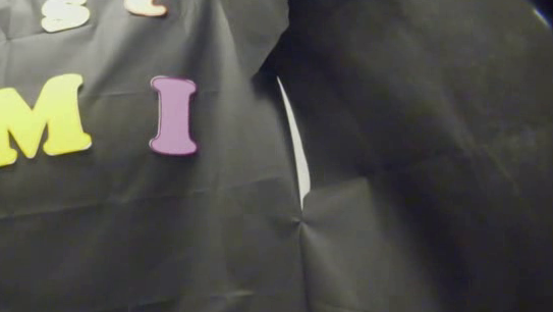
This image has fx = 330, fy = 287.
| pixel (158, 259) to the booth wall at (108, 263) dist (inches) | 6.5 |
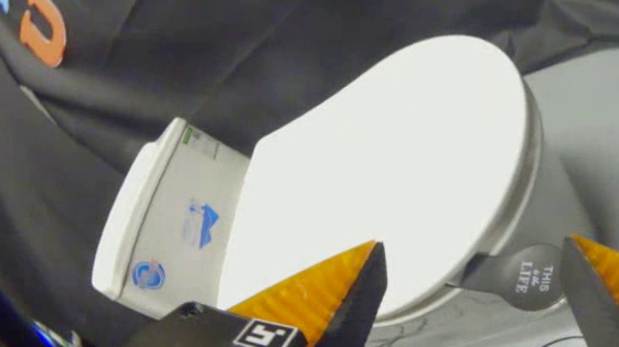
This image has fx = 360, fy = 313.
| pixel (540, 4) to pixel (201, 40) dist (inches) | 38.9 |
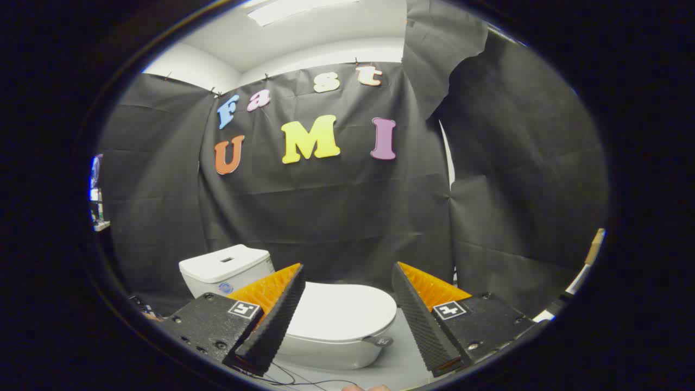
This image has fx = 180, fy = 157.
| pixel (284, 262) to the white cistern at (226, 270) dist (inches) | 32.0 |
